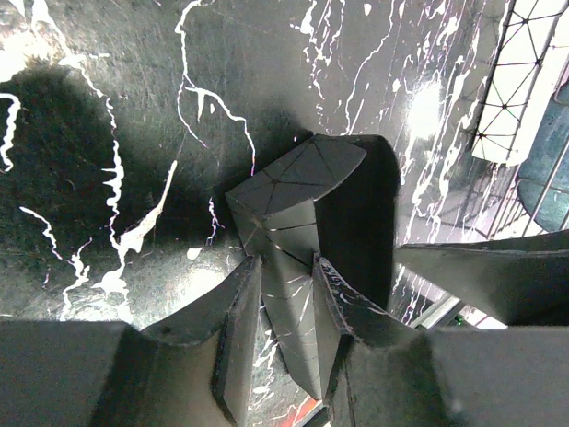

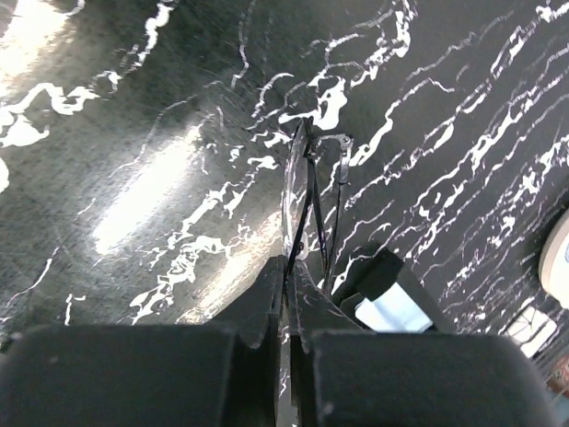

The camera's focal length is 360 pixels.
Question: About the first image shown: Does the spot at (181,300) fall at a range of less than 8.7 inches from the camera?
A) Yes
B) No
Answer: A)

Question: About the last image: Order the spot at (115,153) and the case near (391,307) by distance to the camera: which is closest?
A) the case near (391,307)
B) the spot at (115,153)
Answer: B)

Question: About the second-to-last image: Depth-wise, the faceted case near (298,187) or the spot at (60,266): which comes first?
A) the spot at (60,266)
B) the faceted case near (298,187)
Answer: A)

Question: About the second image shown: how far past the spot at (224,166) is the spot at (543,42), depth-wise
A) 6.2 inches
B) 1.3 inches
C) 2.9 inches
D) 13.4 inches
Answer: C)

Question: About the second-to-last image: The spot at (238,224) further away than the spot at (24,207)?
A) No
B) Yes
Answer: B)

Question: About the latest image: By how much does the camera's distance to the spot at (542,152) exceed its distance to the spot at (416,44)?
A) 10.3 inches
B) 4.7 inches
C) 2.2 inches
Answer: B)

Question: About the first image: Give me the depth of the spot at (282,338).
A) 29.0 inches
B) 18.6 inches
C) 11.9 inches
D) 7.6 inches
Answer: D)

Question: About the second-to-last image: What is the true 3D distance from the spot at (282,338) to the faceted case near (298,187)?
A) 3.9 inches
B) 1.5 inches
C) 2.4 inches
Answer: A)

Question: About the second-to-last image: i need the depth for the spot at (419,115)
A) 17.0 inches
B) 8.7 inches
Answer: B)

